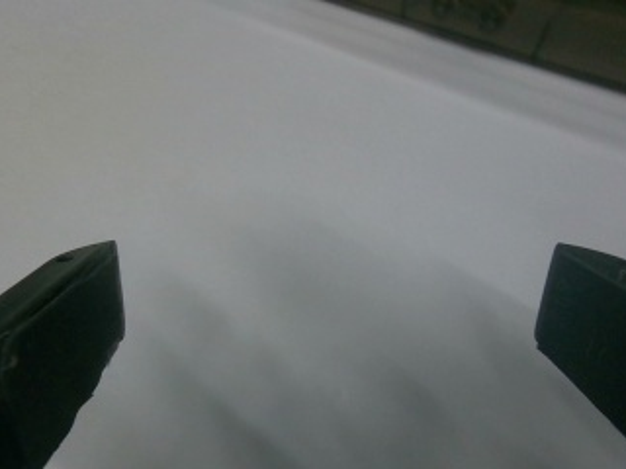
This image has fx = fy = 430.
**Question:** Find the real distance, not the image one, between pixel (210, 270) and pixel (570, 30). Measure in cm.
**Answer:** about 19.0 centimeters

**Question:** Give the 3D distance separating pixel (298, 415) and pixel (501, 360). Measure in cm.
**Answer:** about 6.3 centimeters

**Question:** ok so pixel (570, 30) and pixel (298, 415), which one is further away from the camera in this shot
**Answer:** pixel (570, 30)

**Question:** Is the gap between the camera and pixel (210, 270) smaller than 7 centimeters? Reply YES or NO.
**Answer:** NO

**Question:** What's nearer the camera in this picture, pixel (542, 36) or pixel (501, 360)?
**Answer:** pixel (501, 360)

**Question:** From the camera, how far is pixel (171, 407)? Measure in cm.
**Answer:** about 12.0 centimeters

